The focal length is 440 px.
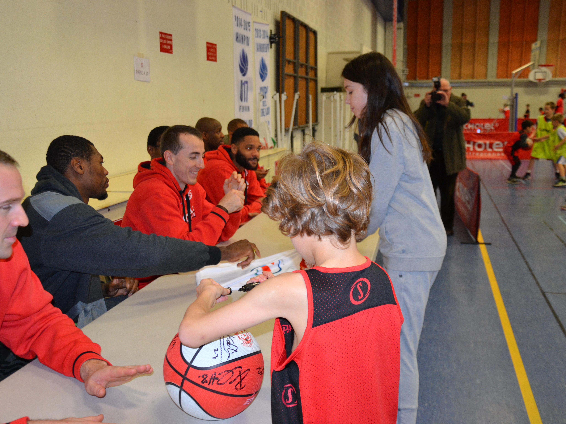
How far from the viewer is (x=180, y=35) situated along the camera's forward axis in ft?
15.9

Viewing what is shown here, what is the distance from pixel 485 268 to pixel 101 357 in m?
4.09

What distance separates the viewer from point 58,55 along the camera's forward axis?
317 centimetres

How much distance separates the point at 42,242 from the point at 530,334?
3157 millimetres

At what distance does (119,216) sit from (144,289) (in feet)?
4.71

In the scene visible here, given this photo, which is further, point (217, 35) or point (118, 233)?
point (217, 35)

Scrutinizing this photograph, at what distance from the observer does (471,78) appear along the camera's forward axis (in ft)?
65.1

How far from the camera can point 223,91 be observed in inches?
235

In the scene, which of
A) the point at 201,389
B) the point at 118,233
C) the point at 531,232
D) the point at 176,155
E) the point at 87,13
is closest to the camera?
the point at 201,389

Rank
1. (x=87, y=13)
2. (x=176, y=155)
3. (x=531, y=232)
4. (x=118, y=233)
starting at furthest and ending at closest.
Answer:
(x=531, y=232), (x=87, y=13), (x=176, y=155), (x=118, y=233)

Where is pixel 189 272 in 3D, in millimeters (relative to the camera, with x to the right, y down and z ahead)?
(-489, 316, 2300)

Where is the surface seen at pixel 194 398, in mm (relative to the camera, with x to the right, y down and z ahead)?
(-224, 472, 1112)

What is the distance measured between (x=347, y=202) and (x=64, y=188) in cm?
134

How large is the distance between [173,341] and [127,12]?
3.66 meters

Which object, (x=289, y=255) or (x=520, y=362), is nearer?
(x=289, y=255)

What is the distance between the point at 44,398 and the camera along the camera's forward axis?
1.22 meters

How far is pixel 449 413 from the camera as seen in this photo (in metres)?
2.34

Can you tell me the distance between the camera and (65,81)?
3255mm

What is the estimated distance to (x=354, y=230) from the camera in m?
1.08

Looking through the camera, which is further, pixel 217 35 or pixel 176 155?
pixel 217 35

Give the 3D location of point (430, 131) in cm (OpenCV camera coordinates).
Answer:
(171, -93, 517)

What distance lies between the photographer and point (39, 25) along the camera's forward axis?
2967 mm

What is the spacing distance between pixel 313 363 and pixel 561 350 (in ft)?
8.91
